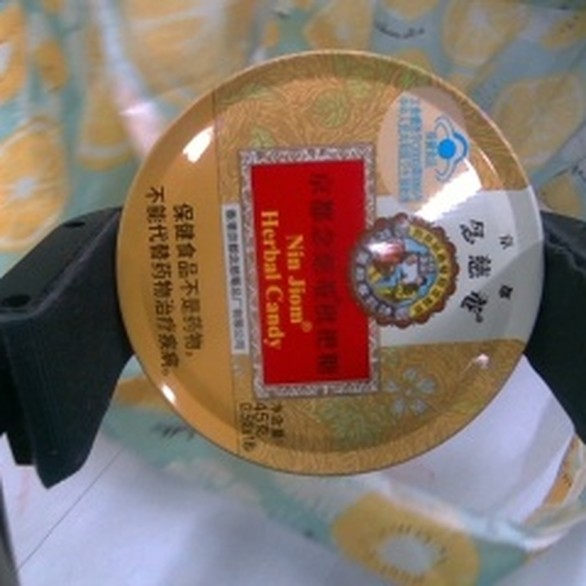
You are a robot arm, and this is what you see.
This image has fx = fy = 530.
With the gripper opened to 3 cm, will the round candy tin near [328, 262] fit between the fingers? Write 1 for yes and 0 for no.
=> 0
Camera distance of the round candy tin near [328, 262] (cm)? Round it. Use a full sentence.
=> The round candy tin near [328, 262] is at a depth of 8 cm.
